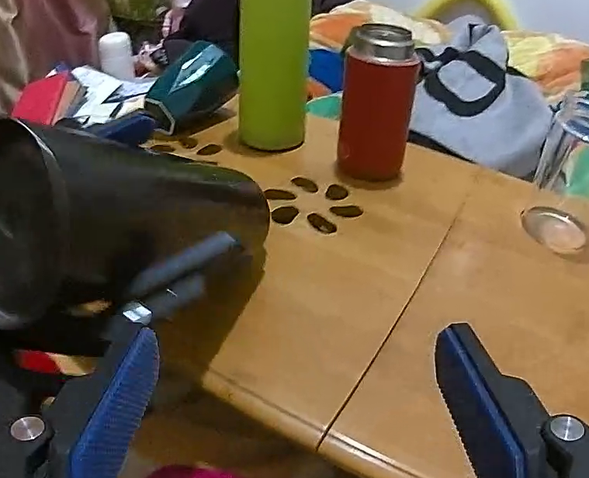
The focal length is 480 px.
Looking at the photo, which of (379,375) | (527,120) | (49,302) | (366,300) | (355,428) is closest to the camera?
(49,302)

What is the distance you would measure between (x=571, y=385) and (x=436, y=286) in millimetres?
111

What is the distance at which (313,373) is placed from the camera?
248mm

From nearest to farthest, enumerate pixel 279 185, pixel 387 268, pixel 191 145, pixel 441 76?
1. pixel 387 268
2. pixel 279 185
3. pixel 191 145
4. pixel 441 76

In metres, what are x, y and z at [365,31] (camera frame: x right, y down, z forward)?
(0.056, -0.163, 0.351)

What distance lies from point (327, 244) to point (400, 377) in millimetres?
118

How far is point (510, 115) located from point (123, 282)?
591 millimetres

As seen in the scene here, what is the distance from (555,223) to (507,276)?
71mm

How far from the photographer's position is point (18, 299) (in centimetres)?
13.0

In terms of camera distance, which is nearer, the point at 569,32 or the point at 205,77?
the point at 205,77

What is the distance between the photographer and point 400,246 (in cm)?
33.8

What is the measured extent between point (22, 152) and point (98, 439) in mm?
92

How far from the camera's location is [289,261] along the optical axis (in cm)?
32.0

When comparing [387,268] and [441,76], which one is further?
[441,76]

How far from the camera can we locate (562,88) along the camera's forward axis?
2.674ft

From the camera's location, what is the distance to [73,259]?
0.126m

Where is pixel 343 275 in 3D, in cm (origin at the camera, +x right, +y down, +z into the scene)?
(3.1, 2.4, 30.9)

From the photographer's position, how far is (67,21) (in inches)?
66.54

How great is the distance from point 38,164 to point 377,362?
0.198 meters

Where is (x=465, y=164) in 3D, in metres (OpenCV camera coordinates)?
(0.164, -0.070, 0.438)

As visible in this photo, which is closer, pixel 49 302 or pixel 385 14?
pixel 49 302

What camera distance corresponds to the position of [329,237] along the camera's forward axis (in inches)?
13.50

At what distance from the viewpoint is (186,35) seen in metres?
1.149
